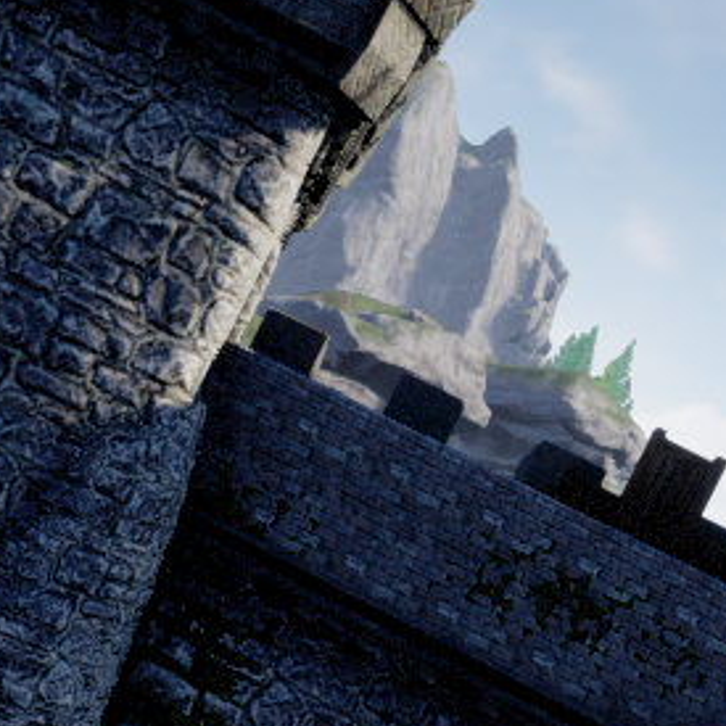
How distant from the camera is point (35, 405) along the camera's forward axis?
10.7 metres

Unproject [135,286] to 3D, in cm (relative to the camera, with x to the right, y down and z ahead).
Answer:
(-300, -100, 1086)

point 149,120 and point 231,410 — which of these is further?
point 231,410

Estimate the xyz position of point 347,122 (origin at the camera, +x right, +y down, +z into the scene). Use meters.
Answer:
(-0.27, -3.36, 11.93)

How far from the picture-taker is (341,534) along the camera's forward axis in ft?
40.6

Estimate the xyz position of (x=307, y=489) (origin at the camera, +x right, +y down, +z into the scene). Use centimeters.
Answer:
(-86, 188, 1243)

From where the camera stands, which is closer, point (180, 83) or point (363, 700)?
point (180, 83)

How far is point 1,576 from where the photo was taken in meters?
10.4

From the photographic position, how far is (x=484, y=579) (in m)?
12.3

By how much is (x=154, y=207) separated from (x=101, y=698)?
6577 mm

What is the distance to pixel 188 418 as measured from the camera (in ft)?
37.1

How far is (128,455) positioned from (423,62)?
7451 millimetres

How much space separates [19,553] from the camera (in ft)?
34.4

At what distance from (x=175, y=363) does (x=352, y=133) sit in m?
4.13

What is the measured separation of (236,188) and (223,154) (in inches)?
18.7

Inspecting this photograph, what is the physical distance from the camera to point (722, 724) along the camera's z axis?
1219 cm

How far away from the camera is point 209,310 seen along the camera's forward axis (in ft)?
36.2

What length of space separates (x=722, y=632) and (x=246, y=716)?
7.03 meters

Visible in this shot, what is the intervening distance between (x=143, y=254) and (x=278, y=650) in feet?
20.7

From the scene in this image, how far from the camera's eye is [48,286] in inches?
421

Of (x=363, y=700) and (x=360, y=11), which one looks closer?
(x=360, y=11)
